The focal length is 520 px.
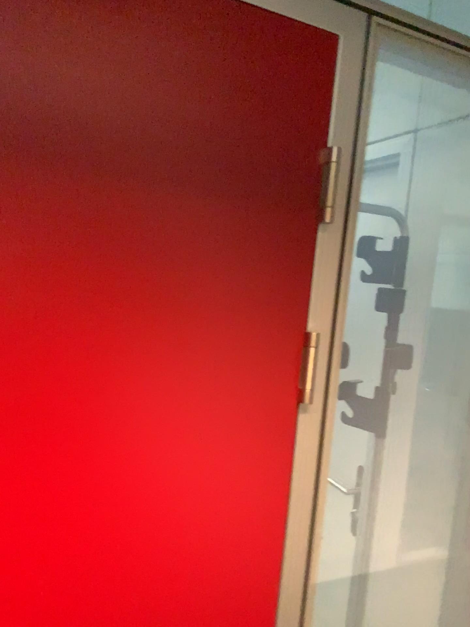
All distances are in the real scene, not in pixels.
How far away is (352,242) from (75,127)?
0.50m

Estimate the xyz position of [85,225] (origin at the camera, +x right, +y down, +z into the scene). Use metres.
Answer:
(-0.20, -0.11, 0.70)

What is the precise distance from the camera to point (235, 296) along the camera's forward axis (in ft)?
2.66

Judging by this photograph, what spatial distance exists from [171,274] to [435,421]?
33.0 inches

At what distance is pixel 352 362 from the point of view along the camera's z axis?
176cm

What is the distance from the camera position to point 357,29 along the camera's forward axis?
86cm

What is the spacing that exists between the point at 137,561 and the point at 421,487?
0.86 m

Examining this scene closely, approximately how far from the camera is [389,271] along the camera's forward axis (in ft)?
5.19

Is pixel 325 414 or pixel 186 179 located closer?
pixel 186 179

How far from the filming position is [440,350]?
1119 mm

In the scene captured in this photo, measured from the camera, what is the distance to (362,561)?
132 cm

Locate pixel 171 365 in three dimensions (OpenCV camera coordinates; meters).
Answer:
(-0.09, 0.09, 0.78)

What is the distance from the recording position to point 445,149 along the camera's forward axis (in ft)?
3.53

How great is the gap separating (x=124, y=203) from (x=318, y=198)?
322 mm

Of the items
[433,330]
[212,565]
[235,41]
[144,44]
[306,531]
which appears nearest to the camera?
[144,44]

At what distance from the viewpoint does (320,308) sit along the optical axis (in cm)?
88

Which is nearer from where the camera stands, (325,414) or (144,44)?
(144,44)

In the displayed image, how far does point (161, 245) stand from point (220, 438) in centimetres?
32

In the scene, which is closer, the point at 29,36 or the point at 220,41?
the point at 29,36

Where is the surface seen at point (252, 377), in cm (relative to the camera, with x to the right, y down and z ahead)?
(3, 11, 84)

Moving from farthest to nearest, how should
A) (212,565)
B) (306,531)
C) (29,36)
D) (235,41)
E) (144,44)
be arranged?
(306,531) > (212,565) > (235,41) > (144,44) > (29,36)

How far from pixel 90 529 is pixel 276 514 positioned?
1.03 ft

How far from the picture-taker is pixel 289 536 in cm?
90
